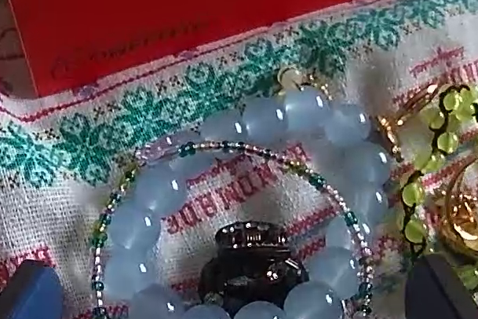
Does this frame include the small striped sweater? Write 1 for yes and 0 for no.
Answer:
0
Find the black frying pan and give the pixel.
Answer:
I don't see any black frying pan in this image.
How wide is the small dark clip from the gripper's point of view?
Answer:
Looks like 0.8 inches.
